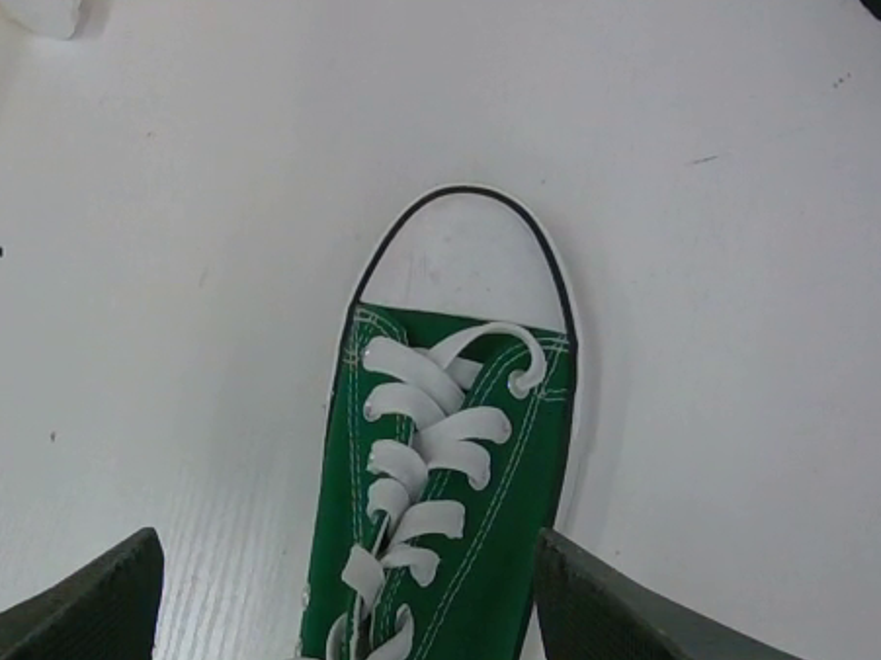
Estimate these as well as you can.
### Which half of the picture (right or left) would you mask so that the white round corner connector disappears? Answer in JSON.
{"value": "left"}

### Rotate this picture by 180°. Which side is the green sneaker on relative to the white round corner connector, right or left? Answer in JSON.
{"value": "left"}

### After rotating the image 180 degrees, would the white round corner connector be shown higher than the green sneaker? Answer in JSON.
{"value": "no"}

